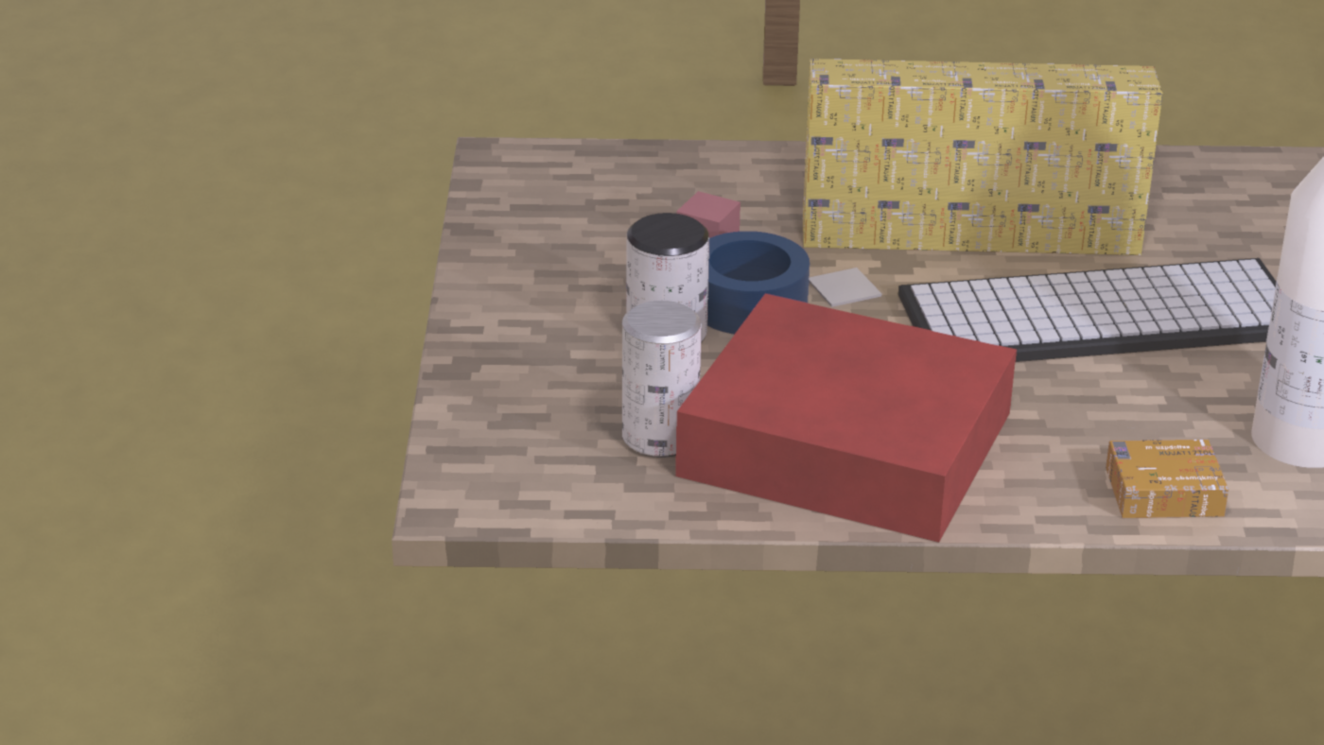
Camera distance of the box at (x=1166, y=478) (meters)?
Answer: around 2.05 m
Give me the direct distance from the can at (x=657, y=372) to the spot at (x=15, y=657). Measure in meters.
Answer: around 1.21 m
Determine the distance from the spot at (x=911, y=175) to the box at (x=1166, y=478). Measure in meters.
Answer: around 0.46 m
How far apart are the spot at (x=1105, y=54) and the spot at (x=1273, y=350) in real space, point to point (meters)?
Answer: around 2.36 m
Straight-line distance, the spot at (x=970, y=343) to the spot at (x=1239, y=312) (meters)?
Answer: around 0.31 m
